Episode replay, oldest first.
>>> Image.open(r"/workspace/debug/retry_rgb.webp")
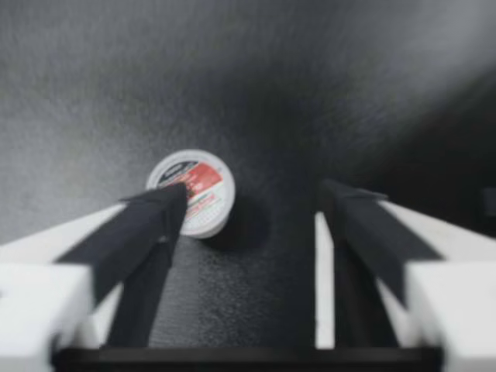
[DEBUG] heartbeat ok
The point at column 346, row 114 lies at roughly 33.1 cm from the camera.
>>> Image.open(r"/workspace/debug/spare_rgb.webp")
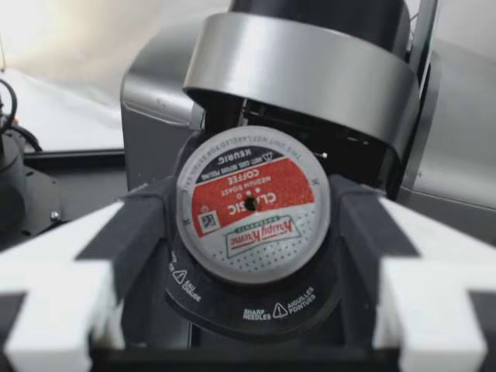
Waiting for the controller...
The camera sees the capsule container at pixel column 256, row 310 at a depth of 20.5 cm.
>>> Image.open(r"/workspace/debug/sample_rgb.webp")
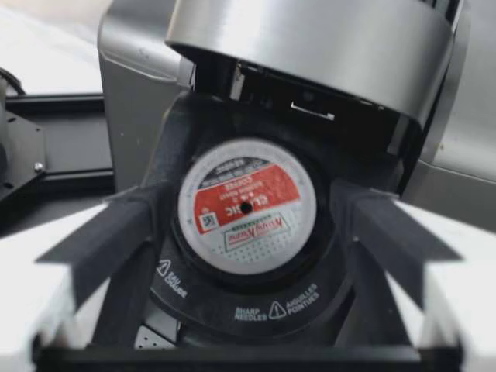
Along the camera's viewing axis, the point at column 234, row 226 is 17.5 cm out.
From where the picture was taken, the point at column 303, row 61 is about 14.3 cm away.
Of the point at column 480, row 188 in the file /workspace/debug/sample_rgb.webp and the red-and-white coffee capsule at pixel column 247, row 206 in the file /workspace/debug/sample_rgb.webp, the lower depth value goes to the red-and-white coffee capsule at pixel column 247, row 206 in the file /workspace/debug/sample_rgb.webp.
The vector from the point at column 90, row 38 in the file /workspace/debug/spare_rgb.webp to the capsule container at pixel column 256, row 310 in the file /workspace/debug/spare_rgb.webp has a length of 78.8 cm.
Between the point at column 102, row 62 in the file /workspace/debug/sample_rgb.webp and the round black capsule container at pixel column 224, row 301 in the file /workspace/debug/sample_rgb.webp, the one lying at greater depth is the point at column 102, row 62 in the file /workspace/debug/sample_rgb.webp.
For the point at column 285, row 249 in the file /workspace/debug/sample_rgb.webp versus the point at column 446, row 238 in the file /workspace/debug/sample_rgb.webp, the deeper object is the point at column 285, row 249 in the file /workspace/debug/sample_rgb.webp.
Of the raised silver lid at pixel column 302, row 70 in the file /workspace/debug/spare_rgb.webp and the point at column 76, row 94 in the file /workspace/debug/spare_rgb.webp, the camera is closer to the raised silver lid at pixel column 302, row 70 in the file /workspace/debug/spare_rgb.webp.
